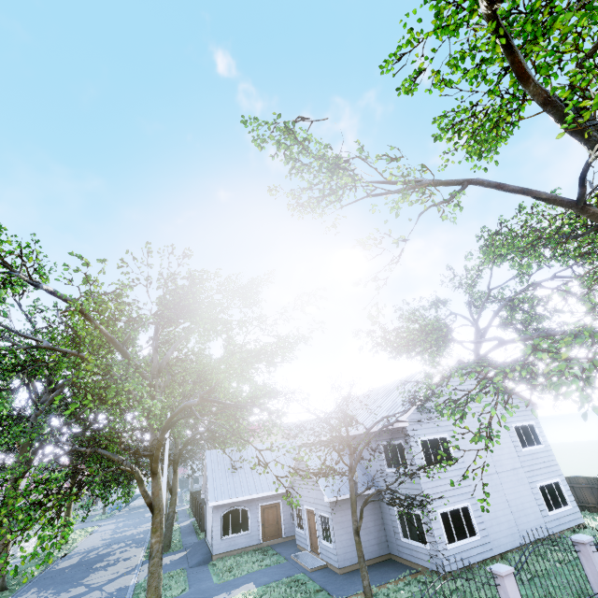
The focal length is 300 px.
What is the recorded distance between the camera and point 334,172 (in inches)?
396

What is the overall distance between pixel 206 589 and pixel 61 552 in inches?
925

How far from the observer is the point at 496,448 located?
1631 centimetres

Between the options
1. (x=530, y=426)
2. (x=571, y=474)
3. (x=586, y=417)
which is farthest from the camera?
(x=571, y=474)

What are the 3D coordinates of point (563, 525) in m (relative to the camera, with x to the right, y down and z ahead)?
(13.75, 11.76, 15.52)

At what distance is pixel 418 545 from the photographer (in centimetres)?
1380

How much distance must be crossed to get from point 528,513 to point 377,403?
9.07 meters

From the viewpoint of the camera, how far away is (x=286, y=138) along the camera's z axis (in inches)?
347

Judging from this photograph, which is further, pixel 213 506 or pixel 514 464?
pixel 213 506

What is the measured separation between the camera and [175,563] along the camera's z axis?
20.0 meters

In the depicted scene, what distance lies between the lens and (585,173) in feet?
22.7

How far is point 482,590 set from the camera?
1091cm

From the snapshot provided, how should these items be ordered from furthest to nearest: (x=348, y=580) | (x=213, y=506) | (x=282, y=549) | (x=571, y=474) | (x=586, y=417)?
(x=571, y=474) > (x=213, y=506) > (x=282, y=549) > (x=348, y=580) > (x=586, y=417)

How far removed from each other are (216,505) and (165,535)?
7949 mm

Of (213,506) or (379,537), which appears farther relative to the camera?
(213,506)

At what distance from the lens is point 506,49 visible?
241 inches

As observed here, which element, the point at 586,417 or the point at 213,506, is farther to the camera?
the point at 213,506

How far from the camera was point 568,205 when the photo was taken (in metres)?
7.65

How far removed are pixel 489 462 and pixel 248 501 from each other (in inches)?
624

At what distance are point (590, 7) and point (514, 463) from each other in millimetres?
19377

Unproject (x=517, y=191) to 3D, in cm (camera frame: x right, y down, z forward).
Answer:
(588, -291, 806)

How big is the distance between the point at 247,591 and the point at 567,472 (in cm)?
3825

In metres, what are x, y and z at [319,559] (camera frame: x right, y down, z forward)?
(1.10, 14.20, 16.31)
